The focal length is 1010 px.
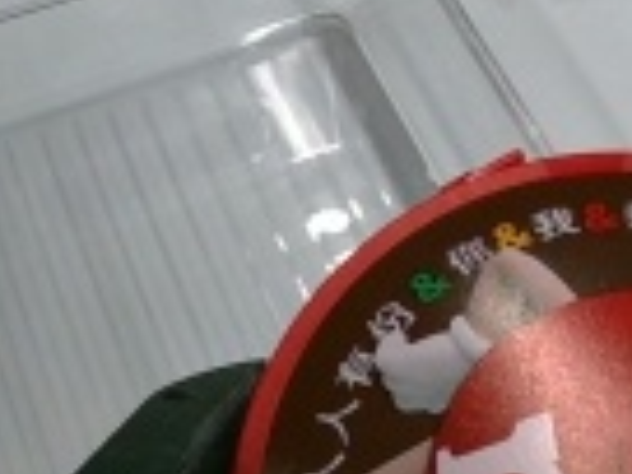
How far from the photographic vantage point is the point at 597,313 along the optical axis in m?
0.082

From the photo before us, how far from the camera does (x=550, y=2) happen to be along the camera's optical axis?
0.342 metres

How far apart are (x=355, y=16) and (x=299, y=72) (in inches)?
1.15

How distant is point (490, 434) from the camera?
0.262ft

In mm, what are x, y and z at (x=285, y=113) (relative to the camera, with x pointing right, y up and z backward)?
(-7, 37, -326)

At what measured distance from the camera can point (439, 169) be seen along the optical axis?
0.308 meters

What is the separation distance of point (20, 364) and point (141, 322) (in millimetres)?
33

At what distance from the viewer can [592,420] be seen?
0.079 m

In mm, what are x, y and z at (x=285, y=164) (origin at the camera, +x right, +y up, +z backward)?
(-7, 21, -315)

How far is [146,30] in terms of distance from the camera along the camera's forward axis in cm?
35.1

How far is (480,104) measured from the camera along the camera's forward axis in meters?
0.320

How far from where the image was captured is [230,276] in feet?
0.969

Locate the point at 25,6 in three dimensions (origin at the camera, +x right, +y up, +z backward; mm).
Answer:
(-90, 72, -361)

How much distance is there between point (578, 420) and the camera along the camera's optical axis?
3.10 inches
